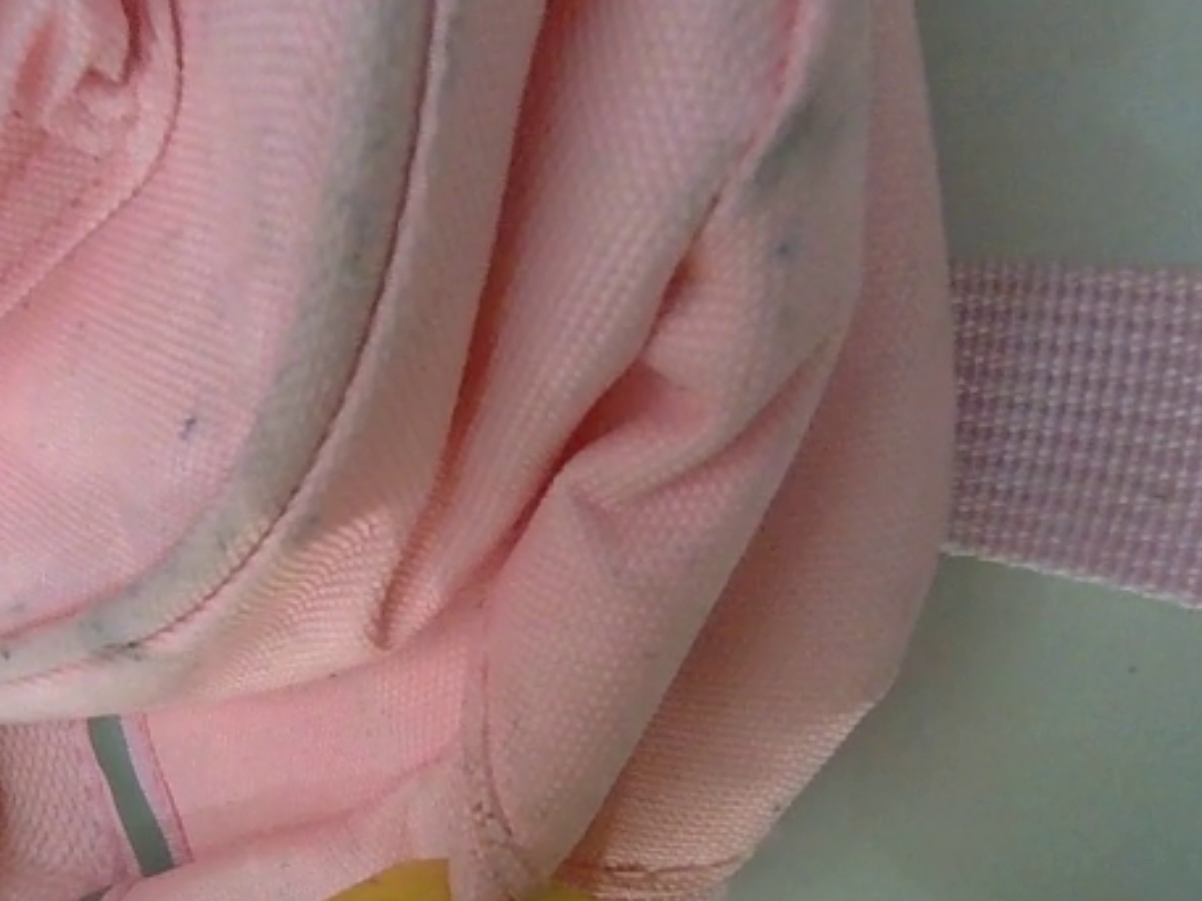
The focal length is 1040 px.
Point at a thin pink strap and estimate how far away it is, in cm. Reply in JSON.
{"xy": [1134, 449], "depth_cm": 8.6}
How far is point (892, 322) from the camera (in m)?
0.082
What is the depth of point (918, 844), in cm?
9.8
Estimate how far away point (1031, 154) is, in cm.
8.3
